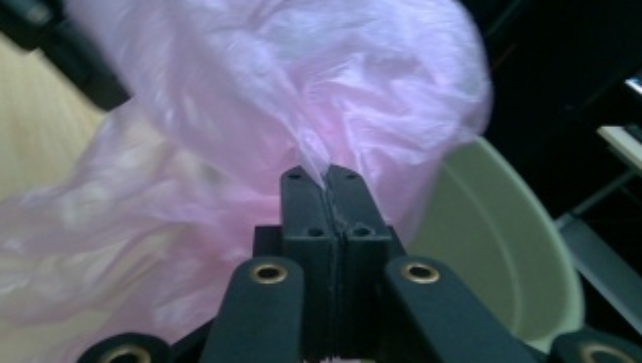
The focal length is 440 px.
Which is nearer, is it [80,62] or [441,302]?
[441,302]

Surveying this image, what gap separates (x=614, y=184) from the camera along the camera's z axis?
1.67m

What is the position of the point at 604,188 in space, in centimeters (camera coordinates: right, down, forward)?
(102.3, 2.5, 169.8)

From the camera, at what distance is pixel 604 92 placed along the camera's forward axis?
4.894 feet

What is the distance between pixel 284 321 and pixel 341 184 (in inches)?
2.02

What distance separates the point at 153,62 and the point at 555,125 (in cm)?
164.1

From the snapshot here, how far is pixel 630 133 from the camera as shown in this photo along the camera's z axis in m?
1.49

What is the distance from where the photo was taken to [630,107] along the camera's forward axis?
1.61 meters

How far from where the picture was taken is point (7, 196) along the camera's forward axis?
0.30 metres

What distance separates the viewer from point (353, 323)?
8.3 cm

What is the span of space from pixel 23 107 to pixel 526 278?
0.41m

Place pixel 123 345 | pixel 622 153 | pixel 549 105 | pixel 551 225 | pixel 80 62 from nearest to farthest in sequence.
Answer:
pixel 123 345 → pixel 80 62 → pixel 551 225 → pixel 622 153 → pixel 549 105

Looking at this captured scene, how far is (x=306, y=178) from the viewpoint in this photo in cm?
11.5

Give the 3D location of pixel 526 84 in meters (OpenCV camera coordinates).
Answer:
(0.775, -0.368, 1.738)

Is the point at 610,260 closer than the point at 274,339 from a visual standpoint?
No

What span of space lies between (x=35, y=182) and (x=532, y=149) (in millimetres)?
1597

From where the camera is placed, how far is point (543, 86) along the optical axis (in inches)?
65.58

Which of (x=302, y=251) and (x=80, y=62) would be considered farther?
(x=80, y=62)

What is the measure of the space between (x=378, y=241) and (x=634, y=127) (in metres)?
1.78

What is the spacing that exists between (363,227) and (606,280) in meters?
2.03

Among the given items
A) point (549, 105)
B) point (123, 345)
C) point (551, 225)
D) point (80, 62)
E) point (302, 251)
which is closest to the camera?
point (123, 345)

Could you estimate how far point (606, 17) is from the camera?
1568 millimetres

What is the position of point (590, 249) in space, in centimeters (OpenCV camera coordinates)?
(102.6, 26.1, 179.5)
